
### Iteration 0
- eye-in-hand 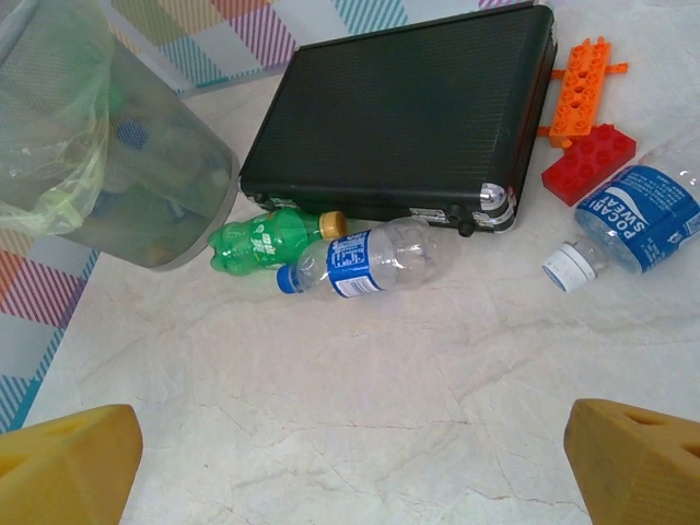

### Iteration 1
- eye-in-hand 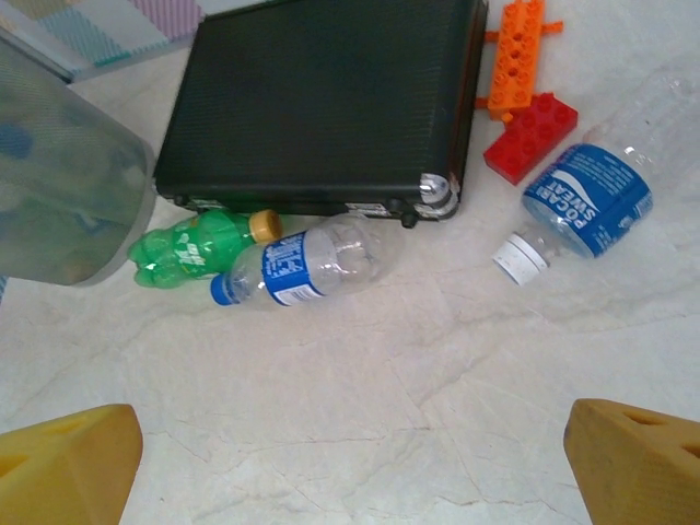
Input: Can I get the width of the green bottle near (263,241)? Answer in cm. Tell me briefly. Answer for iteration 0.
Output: About 5.5cm across.
